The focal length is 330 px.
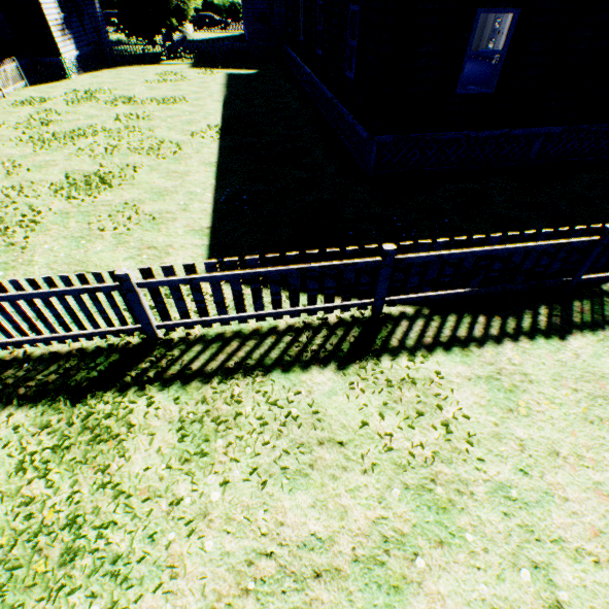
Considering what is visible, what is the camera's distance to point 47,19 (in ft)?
60.2

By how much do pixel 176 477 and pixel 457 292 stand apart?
4.83 m

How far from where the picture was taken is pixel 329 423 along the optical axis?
4.08 metres

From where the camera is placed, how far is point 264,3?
2433cm

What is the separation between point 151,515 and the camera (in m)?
3.36

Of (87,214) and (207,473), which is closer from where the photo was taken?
(207,473)

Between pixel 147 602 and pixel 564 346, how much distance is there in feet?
19.8

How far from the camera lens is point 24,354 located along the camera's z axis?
4.87 meters

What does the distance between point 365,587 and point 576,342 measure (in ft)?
15.1

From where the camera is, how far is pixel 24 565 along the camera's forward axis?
10.1 ft

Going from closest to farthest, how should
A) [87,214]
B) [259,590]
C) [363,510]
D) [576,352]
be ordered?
[259,590]
[363,510]
[576,352]
[87,214]

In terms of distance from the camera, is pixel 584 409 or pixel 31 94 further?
pixel 31 94

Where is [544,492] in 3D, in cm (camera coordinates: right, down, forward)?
(259, 203, 348)

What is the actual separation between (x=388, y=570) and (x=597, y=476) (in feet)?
8.51

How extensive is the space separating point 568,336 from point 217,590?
5.74 metres

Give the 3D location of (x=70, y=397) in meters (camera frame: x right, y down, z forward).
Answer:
(-3.06, 1.23, 4.33)

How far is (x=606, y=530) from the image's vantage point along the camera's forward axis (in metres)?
3.22

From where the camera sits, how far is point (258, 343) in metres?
5.04

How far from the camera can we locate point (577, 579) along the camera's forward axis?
294 cm

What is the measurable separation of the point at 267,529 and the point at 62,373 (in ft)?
11.5

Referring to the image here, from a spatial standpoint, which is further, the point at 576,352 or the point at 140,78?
the point at 140,78

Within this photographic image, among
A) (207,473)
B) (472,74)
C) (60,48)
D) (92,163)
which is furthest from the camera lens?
(60,48)

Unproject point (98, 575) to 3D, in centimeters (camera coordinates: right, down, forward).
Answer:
(-190, 251, 301)
